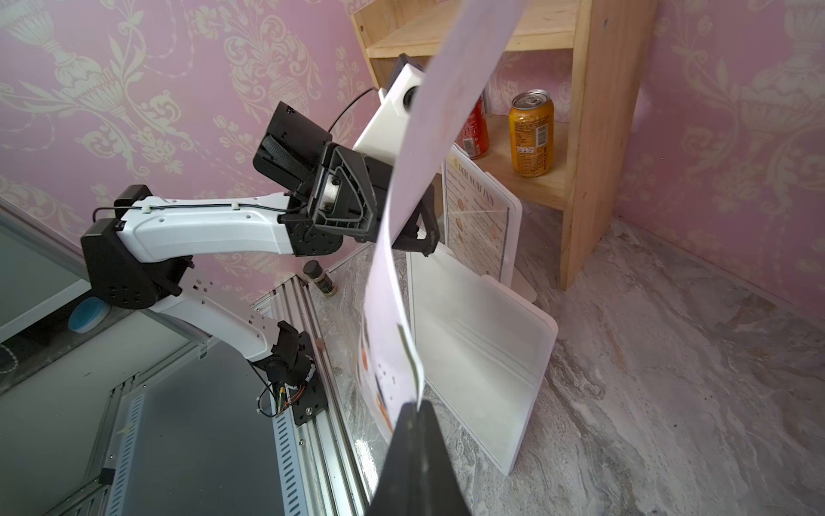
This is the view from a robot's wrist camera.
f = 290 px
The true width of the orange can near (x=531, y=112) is 6 cm.
